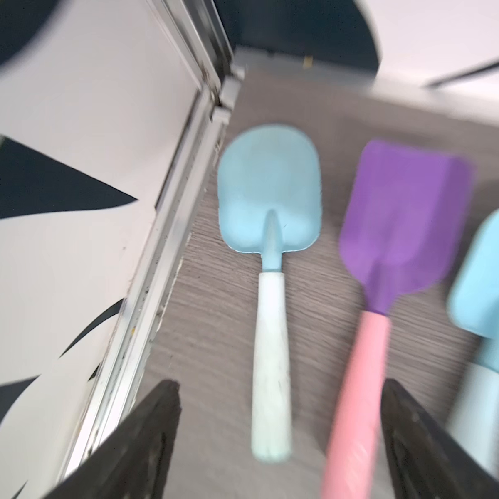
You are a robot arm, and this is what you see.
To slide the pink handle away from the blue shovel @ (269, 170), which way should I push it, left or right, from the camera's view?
right
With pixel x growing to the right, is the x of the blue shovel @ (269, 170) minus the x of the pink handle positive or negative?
negative
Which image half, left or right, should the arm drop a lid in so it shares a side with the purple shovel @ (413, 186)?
right
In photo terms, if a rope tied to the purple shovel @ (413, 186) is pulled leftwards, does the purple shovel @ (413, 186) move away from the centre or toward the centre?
toward the centre
